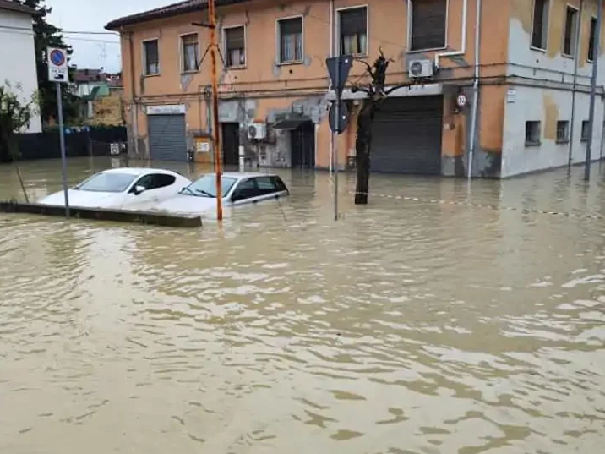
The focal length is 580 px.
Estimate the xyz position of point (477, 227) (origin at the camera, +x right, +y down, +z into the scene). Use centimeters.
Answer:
(313, 0, 1036)

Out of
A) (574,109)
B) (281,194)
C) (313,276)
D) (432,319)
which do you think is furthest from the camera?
(574,109)

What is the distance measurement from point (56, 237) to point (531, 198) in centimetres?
1052

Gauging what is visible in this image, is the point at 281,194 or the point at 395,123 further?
the point at 395,123

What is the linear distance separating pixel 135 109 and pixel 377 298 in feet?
77.9

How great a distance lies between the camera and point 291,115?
21.8 meters

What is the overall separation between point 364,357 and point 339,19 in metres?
17.2

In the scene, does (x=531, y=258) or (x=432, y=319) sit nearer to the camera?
(x=432, y=319)

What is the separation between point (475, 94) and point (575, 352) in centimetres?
1380

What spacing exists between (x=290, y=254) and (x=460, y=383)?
434cm

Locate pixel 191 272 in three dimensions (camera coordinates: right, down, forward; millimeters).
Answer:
(-1424, 583, 7538)

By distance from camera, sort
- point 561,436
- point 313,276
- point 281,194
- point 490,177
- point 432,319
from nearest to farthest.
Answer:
point 561,436 → point 432,319 → point 313,276 → point 281,194 → point 490,177

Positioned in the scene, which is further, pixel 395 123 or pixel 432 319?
pixel 395 123

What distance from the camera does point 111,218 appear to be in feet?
36.9

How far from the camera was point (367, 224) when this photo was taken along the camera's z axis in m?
10.7

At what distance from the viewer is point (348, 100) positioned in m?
20.0

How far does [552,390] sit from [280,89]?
19.0 m

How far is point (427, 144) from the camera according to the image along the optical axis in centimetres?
1913

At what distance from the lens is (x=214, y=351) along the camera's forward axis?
5044mm

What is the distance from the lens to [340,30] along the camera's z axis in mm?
20014

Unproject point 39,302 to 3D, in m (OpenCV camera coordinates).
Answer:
(-2.86, 0.81, 6.43)

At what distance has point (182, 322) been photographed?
5.74 m

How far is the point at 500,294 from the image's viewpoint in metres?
6.46
